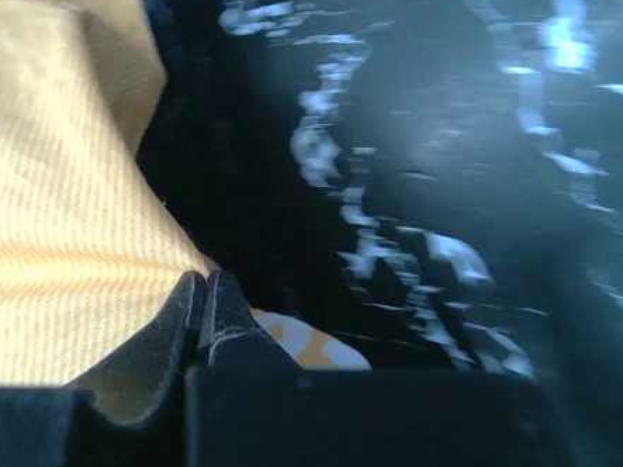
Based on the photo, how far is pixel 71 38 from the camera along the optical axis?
0.701 ft

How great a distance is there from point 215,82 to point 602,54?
162 millimetres

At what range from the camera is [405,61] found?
254 millimetres

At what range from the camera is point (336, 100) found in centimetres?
26.7

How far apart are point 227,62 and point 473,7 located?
0.11 meters

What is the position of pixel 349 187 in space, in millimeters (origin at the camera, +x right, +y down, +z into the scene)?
(16, -20, 270)

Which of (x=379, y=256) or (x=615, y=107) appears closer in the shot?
(x=615, y=107)

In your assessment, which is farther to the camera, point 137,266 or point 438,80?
point 438,80

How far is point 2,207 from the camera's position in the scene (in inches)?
7.47

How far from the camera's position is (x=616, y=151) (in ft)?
0.75

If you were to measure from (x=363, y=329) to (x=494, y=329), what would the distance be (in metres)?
0.06

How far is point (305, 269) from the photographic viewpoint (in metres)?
0.28

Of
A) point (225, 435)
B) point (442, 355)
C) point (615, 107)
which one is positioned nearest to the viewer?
point (225, 435)

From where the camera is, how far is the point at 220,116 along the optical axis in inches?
11.47

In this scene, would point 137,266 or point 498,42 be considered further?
point 498,42

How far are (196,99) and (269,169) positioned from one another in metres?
0.05

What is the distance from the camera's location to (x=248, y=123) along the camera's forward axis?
0.29 m

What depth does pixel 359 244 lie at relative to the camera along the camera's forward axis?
0.27 m

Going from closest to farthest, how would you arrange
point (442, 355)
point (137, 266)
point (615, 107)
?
point (137, 266) < point (615, 107) < point (442, 355)

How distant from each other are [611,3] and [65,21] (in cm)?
19.6

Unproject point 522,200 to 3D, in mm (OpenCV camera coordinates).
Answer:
(79, -13, 244)

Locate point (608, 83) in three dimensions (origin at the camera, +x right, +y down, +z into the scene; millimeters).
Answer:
(104, -53, 227)

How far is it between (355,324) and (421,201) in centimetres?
6.3
